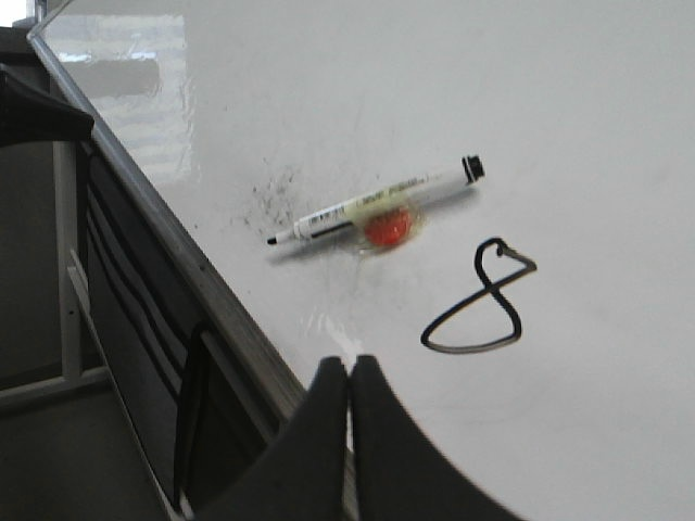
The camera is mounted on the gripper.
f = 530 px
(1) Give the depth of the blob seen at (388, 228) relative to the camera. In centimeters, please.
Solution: about 31.0 centimeters
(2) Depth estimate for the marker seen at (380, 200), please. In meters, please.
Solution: about 0.304 meters
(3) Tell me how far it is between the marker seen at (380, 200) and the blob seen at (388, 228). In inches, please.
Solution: about 0.7 inches
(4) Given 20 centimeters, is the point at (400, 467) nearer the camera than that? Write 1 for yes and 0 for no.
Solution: 1
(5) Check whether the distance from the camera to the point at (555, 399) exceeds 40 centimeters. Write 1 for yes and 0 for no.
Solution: 0
